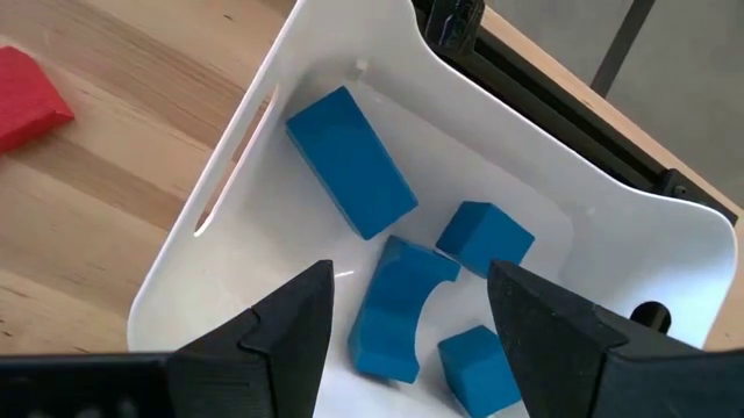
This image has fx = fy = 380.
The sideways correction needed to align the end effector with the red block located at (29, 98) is 14.9 cm left.
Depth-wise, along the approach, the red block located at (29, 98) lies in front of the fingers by 5.9 cm.
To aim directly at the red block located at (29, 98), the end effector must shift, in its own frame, up.
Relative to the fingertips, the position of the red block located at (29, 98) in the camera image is higher.
